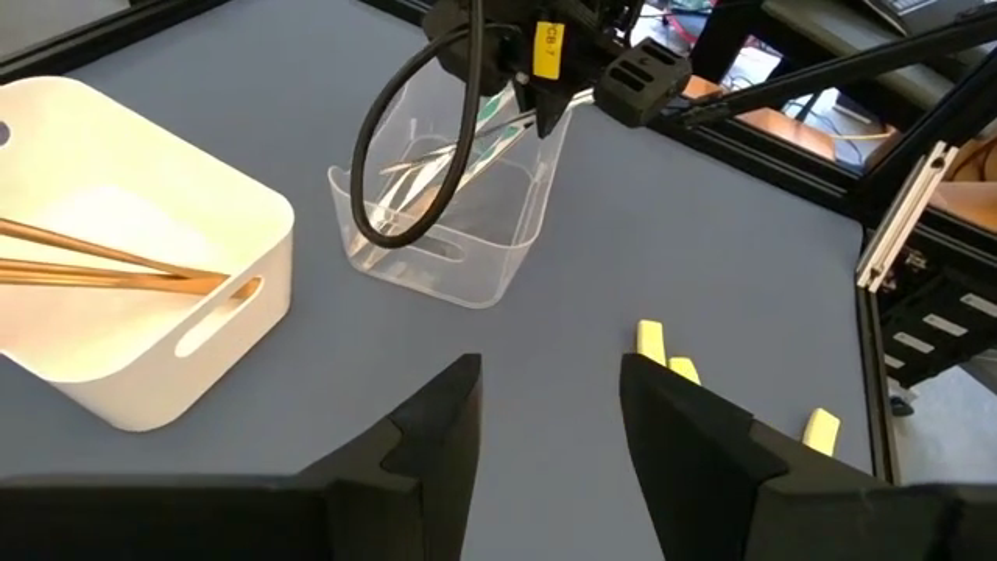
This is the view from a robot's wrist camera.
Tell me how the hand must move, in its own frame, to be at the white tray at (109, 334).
24.5 cm to the left / 7.3 cm down / 17.3 cm forward
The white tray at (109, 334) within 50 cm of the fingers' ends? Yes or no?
yes
